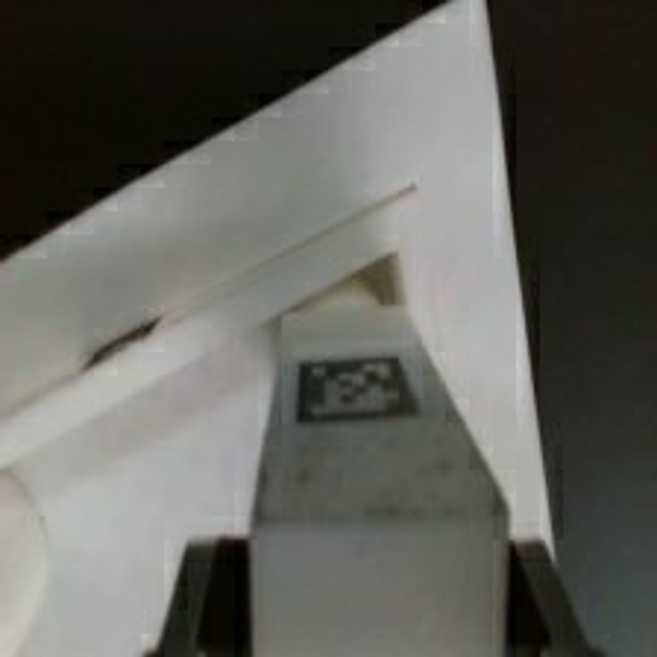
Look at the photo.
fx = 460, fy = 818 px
How far apart, point to point, are the panel at [324, 206] and the surface at [632, 461]? No need to be exact. Spell it out. Answer: eleven centimetres
How far is the surface at [36, 599] beyond the surface at [514, 467] as seen from the camera? No need to be exact. Spell it out. Answer: three centimetres
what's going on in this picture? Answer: a gripper is holding a pale, blocky part with a square black-and-white marker on it near the corner of a white panel, against a dark background.
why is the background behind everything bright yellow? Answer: it isn't yellow, the background is dark, nearly black.
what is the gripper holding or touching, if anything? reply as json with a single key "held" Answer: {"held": "a pale grey-white blocky part with a square black-and-white marker on it"}
camera distance: the surface at [632, 461] less than the panel at [324, 206]? True or false? Answer: false
How far does the leg at [13, 564] lie from the point of view of this shot? No need to be exact. Spell it out. Answer: fourteen centimetres
